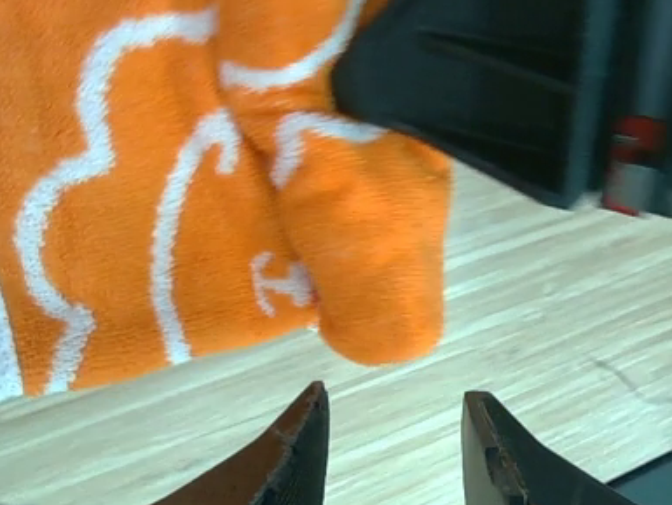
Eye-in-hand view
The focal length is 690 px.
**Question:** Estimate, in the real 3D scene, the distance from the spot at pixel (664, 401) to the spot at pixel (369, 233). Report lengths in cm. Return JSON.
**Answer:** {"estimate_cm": 19.3}

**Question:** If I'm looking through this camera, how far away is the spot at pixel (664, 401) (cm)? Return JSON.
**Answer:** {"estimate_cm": 29.6}

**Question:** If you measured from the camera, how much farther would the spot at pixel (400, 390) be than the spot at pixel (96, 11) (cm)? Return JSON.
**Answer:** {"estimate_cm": 6.8}

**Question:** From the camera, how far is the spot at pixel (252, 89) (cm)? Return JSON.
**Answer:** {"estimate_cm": 18.2}

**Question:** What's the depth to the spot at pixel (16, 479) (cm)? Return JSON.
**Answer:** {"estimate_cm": 21.4}

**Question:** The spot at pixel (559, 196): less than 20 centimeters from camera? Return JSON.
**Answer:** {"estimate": true}

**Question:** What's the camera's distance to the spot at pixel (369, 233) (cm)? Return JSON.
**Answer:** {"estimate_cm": 18.8}

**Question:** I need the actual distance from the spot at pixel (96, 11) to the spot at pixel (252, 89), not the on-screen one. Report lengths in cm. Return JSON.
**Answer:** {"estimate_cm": 4.1}

